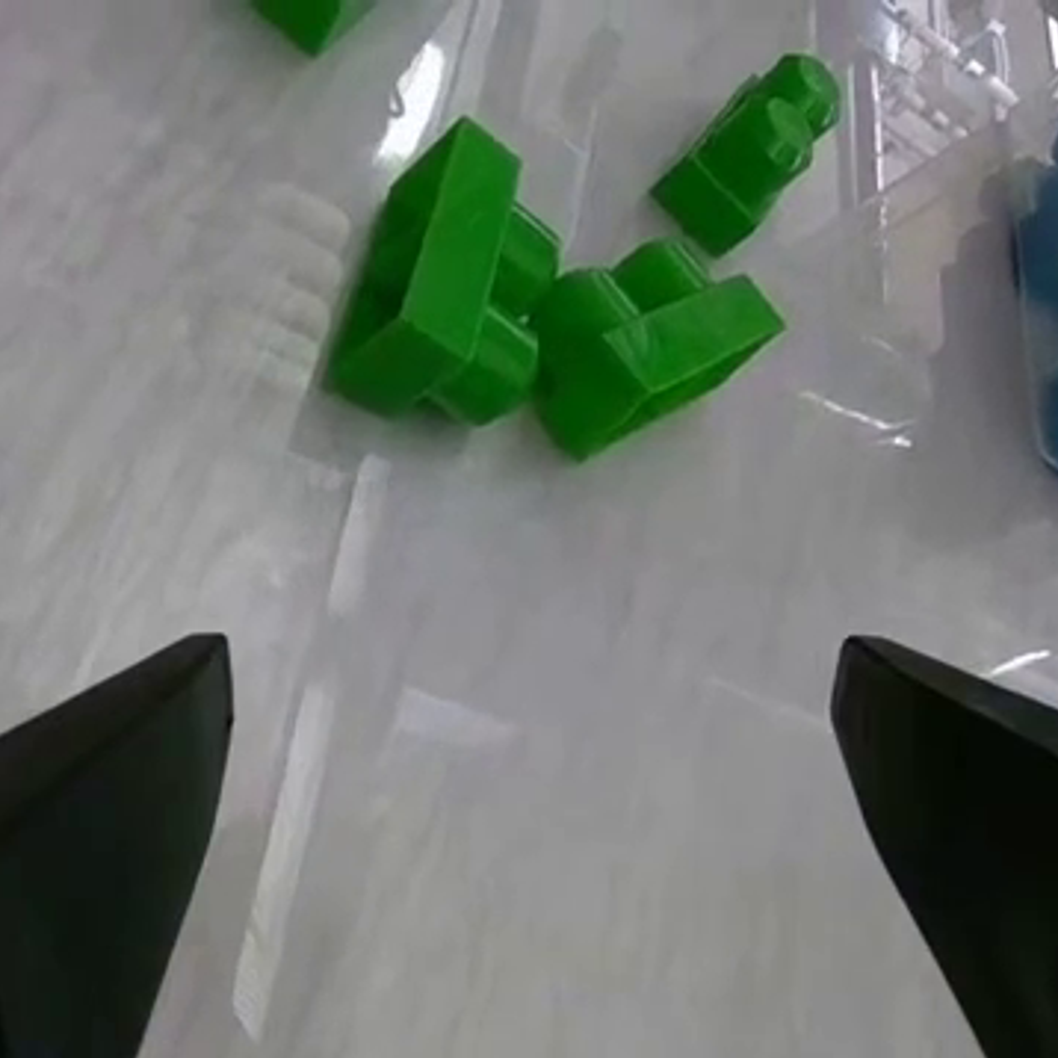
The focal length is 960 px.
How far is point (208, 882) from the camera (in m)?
0.167
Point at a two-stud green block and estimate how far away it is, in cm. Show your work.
Pixel: (746, 161)
Edges: (715, 115), (791, 181)
Size in the image = sqrt((791 - 715)^2 + (181 - 115)^2) = 101 px
Real size: about 3.0 cm
Depth = focal length * real size / size in the image = 960 * 3.0 / 101 = 28.5 cm
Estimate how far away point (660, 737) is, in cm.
22.6
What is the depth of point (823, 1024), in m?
0.221
